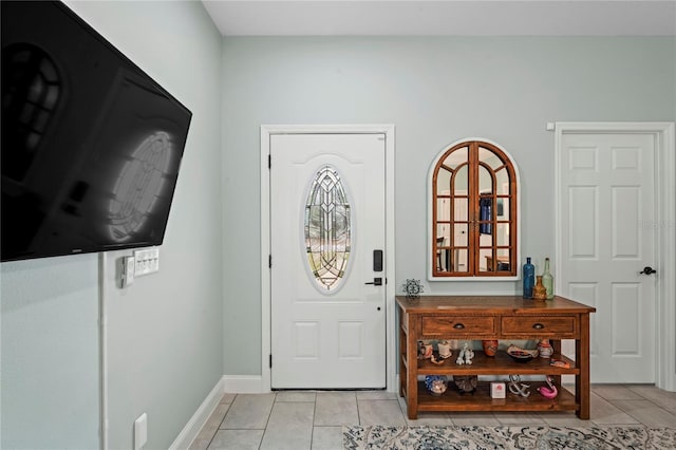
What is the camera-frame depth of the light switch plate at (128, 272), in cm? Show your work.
Edges: (127, 255), (127, 287)
True size across the view ≈ 13.1 cm
Size in pixels = 287 - 255 = 32 px
Focal length ≈ 420 px
Distance = focal length · true size / size in pixels = 420 · 13.1 / 32 = 171.9 cm
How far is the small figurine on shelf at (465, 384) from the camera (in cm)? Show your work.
Edges: (453, 381), (478, 381)
True size across the view ≈ 17.2 cm
Size in pixels = 478 - 453 = 25 px
Distance = focal length · true size / size in pixels = 420 · 17.2 / 25 = 289.0 cm
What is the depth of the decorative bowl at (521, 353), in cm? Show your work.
Edges: (506, 350), (535, 357)
True size across the view ≈ 20.9 cm
Size in pixels = √((535 - 506)² + (357 - 350)²) = 30 px
Distance = focal length · true size / size in pixels = 420 · 20.9 / 30 = 292.6 cm
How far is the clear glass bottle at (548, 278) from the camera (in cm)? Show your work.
Edges: (546, 257), (549, 299)
True size across the view ≈ 30.8 cm
Size in pixels = √((549 - 546)² + (299 - 257)²) = 42 px
Distance = focal length · true size / size in pixels = 420 · 30.8 / 42 = 308.0 cm
